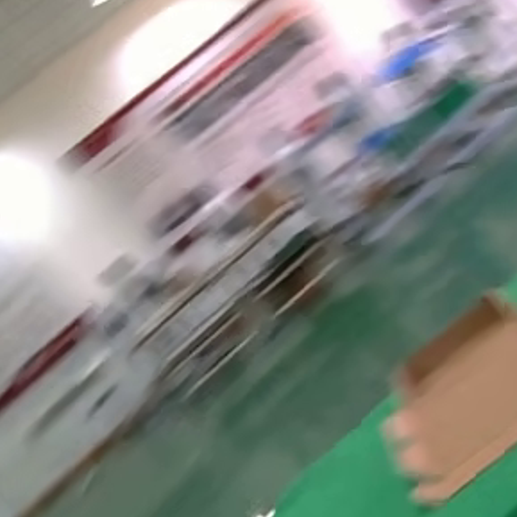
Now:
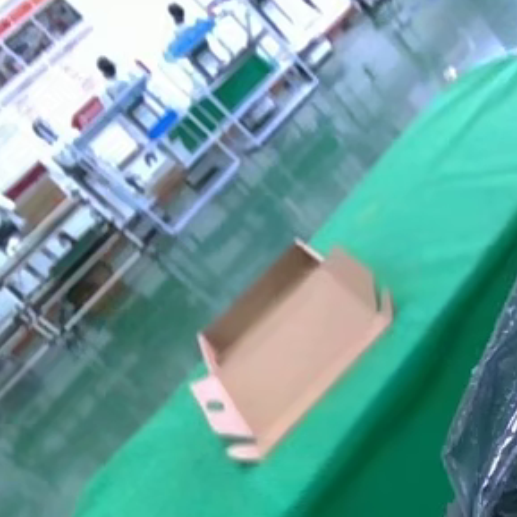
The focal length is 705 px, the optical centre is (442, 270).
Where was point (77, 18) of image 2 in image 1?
[312, 38]
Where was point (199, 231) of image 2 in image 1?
[397, 241]
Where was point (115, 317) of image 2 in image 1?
[317, 311]
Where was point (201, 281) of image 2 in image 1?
[395, 289]
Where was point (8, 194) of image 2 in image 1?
[241, 191]
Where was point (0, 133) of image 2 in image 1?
[239, 138]
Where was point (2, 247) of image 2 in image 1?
[233, 238]
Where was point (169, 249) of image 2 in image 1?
[369, 255]
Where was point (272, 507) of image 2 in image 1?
out of view
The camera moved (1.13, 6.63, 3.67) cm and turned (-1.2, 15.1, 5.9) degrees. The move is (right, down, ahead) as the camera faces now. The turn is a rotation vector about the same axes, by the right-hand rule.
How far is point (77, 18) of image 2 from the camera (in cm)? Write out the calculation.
In image 1: (312, 38)
Lens distortion: small
With the camera's turn undone = (312, 38) rotated by (1.2, -15.1, -5.9) degrees = (76, 25)
Shift in y = 25 - 18 = 7 px, too small to triangulate
Depth by eye: about 671.9 cm
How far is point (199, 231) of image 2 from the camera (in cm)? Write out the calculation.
In image 1: (397, 241)
Lens distortion: small
With the camera's turn undone = (397, 241) rotated by (1.2, -15.1, -5.9) degrees = (199, 239)
Shift in y = 239 - 231 = 8 px, too small to triangulate
Depth by eye: about 591.5 cm
